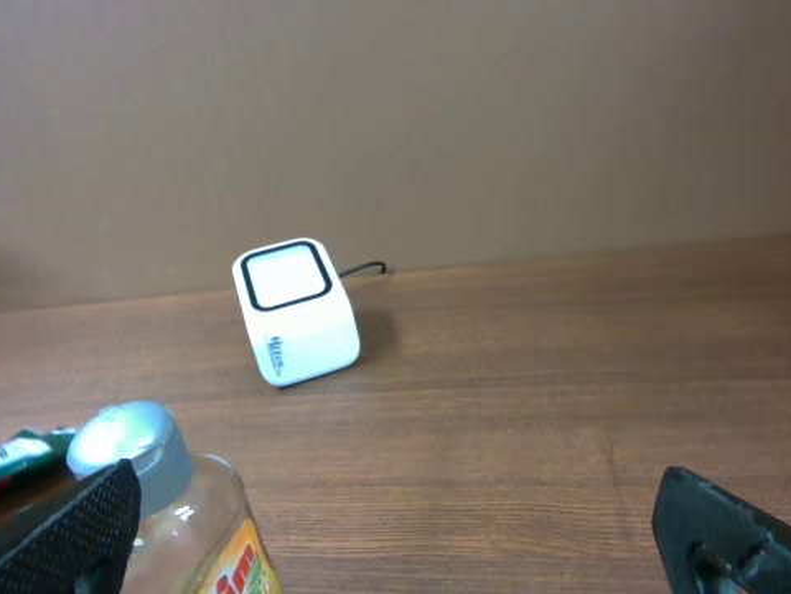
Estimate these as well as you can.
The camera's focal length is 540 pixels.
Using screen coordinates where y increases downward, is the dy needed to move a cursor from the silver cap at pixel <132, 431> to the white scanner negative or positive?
negative
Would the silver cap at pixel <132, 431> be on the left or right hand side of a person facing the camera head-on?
right
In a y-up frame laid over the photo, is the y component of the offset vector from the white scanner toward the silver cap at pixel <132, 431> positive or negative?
negative
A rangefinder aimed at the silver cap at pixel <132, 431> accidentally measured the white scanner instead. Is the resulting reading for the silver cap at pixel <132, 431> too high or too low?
too high
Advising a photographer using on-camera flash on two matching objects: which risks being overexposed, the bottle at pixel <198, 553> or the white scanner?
the bottle
